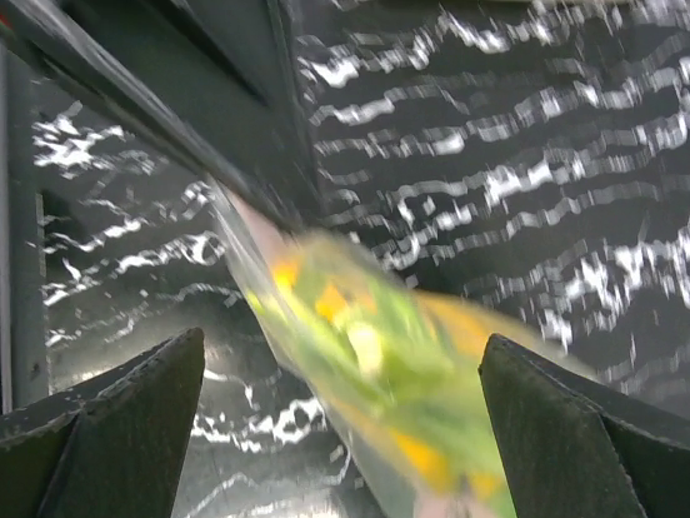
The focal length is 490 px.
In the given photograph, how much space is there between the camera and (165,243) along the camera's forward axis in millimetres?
410

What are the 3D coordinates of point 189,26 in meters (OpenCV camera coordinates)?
(-0.035, -0.053, 0.113)

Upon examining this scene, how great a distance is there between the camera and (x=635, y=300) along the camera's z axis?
0.38m

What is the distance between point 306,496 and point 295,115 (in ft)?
0.93

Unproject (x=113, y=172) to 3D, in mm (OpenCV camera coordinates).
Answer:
(-209, -78, 440)

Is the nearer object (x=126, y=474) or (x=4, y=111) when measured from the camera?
(x=126, y=474)

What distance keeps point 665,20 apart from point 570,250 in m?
0.27

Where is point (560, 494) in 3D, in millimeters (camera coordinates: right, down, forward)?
(42, 46, 92)

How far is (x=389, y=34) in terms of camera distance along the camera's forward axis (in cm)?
48.9

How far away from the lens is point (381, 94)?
46.0 cm

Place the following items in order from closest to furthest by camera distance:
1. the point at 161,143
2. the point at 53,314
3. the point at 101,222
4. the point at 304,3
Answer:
the point at 161,143 → the point at 53,314 → the point at 101,222 → the point at 304,3

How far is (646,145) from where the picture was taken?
0.43 m

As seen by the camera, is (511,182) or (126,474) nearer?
(126,474)

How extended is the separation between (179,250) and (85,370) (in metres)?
0.12

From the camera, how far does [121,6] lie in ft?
0.35

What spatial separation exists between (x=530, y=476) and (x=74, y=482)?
9.2cm

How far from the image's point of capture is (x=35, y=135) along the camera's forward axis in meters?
0.46

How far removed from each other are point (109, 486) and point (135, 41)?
93mm

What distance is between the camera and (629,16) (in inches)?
19.14

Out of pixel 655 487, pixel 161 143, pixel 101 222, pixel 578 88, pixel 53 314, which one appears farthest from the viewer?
pixel 578 88

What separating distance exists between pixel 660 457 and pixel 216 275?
364 mm

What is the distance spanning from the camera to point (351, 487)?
1.086ft

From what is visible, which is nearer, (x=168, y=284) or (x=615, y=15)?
(x=168, y=284)
